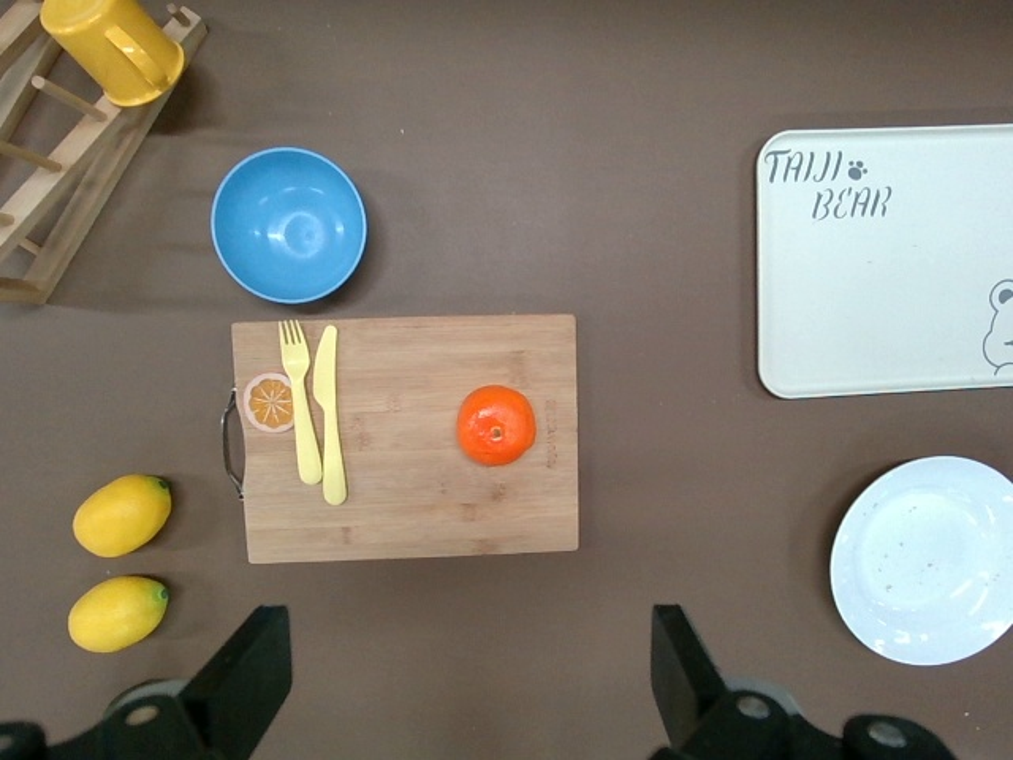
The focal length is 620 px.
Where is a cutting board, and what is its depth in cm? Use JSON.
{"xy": [423, 499], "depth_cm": 60.6}
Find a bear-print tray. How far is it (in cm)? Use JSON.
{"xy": [884, 225], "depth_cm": 61.6}
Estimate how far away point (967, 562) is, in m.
0.658
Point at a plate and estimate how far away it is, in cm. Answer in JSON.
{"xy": [923, 545], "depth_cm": 65.4}
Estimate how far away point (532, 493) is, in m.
0.611
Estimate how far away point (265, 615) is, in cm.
14.2
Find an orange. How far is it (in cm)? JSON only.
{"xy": [497, 428], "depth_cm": 54.7}
